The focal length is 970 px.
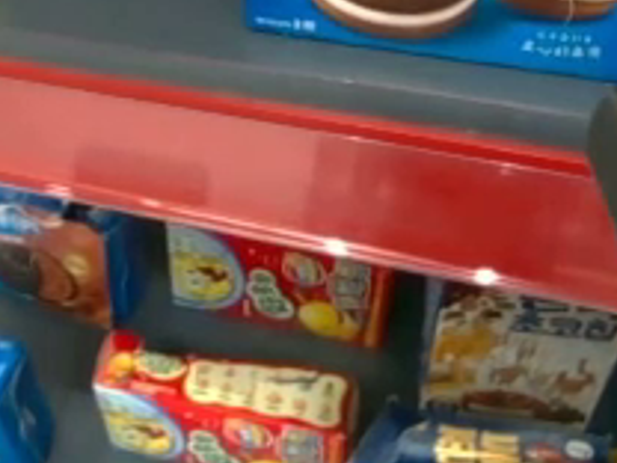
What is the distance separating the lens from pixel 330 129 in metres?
0.277

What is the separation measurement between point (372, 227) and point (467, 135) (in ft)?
0.127

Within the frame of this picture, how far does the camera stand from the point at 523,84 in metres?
0.276

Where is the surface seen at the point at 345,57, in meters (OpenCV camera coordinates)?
(0.010, -0.050, 0.281)

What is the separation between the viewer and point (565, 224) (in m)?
0.277

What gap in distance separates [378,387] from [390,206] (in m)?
0.412

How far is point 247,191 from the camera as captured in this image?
294 millimetres

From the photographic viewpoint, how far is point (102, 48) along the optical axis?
286 millimetres

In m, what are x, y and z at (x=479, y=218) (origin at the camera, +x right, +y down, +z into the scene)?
(0.046, -0.004, 0.282)

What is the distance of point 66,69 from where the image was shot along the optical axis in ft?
0.943

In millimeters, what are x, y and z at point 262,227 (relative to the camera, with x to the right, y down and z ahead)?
(-15, -1, 298)

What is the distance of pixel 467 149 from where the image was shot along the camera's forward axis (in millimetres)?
272

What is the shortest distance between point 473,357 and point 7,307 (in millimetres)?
332

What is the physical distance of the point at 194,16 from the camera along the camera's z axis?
29.5cm

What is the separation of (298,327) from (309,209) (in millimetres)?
423

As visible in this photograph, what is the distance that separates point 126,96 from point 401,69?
8.0cm

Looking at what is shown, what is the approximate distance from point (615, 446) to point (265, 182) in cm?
29.1

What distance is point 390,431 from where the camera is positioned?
19.81 inches
